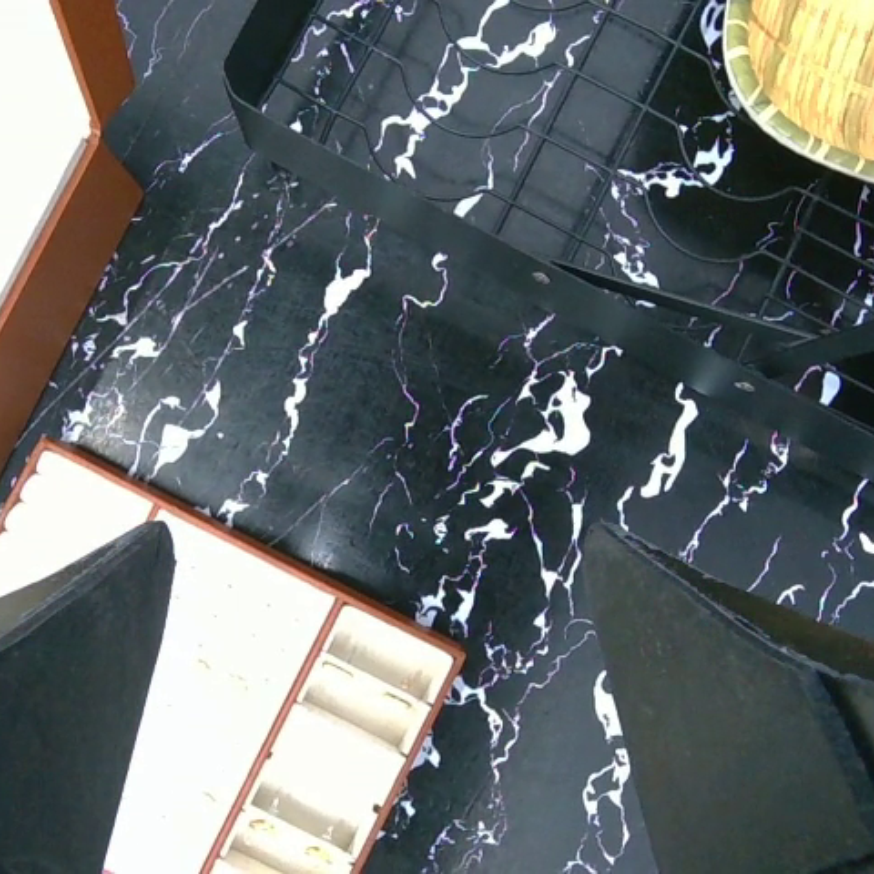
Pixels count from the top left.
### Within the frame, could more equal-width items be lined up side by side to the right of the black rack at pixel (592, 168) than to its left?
no

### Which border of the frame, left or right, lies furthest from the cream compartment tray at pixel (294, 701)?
right

